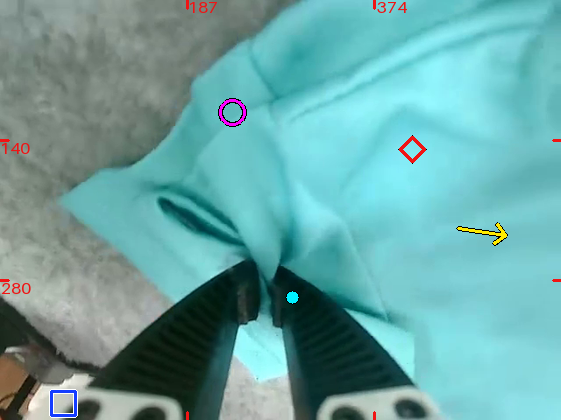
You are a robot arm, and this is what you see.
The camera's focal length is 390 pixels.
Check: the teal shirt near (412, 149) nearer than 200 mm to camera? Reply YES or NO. YES
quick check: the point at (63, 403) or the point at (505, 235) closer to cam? point at (63, 403)
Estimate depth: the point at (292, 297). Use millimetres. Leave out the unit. 115
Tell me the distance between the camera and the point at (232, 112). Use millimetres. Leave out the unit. 97
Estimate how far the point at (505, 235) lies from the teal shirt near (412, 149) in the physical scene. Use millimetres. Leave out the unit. 43
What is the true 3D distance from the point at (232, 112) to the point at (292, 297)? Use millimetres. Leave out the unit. 55
